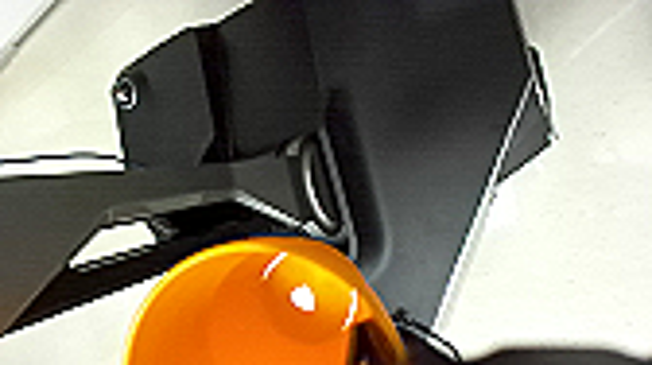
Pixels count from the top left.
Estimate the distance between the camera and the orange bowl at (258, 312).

181mm

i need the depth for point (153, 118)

604mm

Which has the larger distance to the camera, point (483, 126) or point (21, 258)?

point (483, 126)

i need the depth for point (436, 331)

395mm

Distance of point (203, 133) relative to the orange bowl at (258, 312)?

427mm

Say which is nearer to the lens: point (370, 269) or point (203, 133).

point (370, 269)

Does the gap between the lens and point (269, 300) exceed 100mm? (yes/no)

yes

